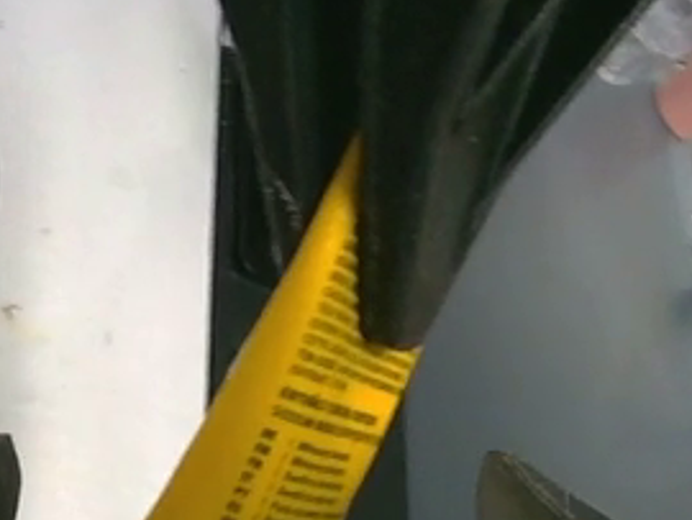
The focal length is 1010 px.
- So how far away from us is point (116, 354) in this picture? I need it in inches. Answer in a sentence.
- Point (116, 354) lies at roughly 18.4 in from the camera.
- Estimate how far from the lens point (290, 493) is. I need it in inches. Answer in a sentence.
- The distance from the camera to point (290, 493) is 5.1 in.
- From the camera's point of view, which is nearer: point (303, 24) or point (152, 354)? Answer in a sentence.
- Between point (303, 24) and point (152, 354), the one that comes first in depth is point (303, 24).
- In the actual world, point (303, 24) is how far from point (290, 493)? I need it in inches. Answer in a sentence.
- distance from point (303, 24) to point (290, 493) is roughly 2.3 in
